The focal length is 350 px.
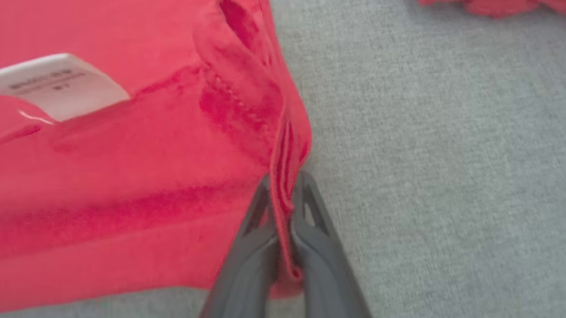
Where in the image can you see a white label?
[52,84]

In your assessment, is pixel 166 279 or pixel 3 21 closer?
pixel 166 279

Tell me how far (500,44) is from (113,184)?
7.37 inches

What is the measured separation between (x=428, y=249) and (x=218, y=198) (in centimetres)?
8.5

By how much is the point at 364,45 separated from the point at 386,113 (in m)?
0.039

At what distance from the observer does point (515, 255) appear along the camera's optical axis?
128 mm

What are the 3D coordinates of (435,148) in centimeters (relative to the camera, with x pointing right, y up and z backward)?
(6.6, 0.5, -14.6)

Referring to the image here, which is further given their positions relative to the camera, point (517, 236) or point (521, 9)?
point (521, 9)

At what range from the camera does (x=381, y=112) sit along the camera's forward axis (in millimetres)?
154

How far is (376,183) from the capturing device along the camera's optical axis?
142 mm

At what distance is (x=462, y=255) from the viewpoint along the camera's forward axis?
130mm

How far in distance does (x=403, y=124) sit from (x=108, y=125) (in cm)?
12.9

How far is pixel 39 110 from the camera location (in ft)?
0.519

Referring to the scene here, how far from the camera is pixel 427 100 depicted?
154 millimetres

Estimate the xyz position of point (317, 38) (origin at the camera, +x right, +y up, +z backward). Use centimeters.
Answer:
(1.7, 6.0, -17.2)

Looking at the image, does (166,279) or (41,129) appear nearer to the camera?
(166,279)

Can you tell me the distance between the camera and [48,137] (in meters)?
0.154

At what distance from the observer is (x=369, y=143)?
0.148 meters
